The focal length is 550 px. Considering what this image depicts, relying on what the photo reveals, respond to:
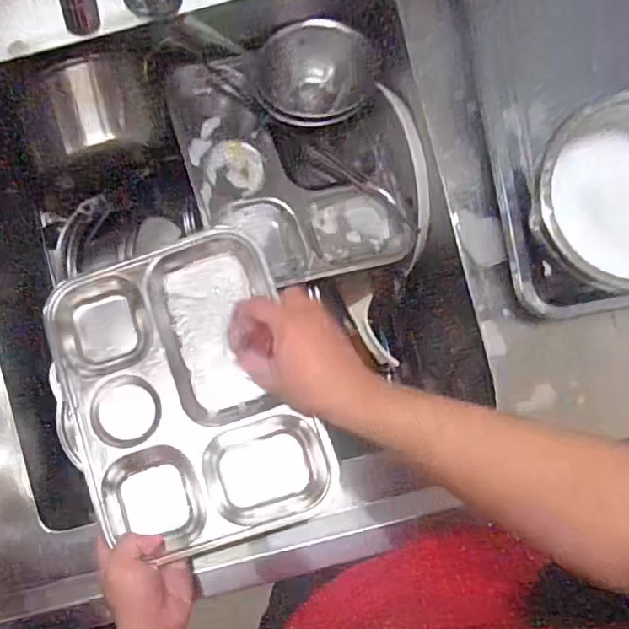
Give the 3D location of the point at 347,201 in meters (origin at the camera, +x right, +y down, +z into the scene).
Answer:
(0.032, -0.126, 0.682)

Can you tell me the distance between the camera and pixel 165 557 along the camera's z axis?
18.39 inches

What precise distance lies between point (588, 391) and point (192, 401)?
41.4cm

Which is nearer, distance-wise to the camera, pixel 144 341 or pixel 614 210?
pixel 144 341

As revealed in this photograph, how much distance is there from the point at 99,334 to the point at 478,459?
0.379 metres

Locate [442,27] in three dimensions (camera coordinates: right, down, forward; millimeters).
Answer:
(122, -287, 655)

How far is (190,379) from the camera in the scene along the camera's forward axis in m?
0.534

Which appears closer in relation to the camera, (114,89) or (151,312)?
(151,312)

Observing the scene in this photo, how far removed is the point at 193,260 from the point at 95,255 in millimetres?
157

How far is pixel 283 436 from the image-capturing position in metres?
0.526

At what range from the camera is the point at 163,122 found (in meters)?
0.671

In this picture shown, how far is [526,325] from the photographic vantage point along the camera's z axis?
24.39 inches

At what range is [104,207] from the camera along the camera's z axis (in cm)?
65.9

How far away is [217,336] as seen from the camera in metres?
0.559

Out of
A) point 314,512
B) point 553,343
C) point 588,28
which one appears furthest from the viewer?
point 588,28

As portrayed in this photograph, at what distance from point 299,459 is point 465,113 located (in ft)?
1.296

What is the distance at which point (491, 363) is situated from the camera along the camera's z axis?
0.616 metres

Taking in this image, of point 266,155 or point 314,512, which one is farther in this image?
point 266,155

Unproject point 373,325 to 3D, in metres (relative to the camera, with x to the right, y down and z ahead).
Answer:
(0.071, 0.020, 0.744)

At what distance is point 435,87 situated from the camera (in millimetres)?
651

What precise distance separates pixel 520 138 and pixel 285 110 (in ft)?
0.829

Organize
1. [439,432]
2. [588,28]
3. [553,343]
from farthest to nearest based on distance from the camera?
[588,28] > [553,343] > [439,432]
